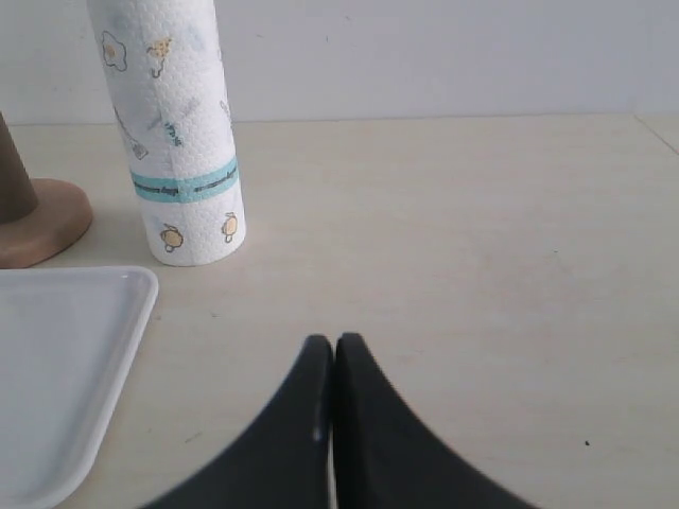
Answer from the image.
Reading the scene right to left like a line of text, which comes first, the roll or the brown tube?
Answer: the roll
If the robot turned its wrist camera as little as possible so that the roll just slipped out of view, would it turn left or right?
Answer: right
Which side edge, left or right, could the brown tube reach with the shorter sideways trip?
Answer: left
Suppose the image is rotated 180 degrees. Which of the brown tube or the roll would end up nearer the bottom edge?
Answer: the roll
